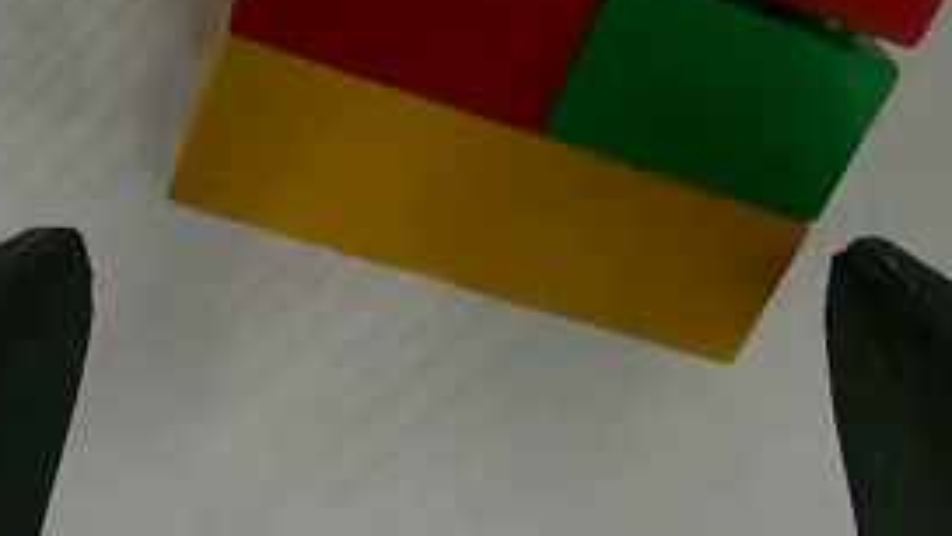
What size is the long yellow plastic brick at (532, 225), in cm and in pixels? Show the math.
Real size ≈ 6.2 cm
Opposite edges: (197, 116), (763, 300)
Apparent size = sqrt((763 - 197)^2 + (300 - 116)^2) = 595 px
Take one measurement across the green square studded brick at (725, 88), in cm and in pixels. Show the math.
Real size ≈ 1.9 cm
Opposite edges: (692, 183), (754, 9)
Apparent size = sqrt((754 - 692)^2 + (183 - 9)^2) = 185 px
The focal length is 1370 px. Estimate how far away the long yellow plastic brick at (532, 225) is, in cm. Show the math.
Depth = focal length * real size / apparent size = 1370 * 6.2 / 595 = 14.3 cm
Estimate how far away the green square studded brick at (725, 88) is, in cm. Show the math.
Depth = focal length * real size / apparent size = 1370 * 1.9 / 185 = 14.1 cm
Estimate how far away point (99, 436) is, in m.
0.18
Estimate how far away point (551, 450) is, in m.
0.19
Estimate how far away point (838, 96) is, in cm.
13.5
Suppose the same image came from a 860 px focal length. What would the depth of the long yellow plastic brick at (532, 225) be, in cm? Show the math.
Depth = focal length * real size / apparent size = 860 * 6.2 / 595 = 9.0 cm
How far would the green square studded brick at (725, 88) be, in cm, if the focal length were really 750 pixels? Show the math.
Depth = focal length * real size / apparent size = 750 * 1.9 / 185 = 7.7 cm
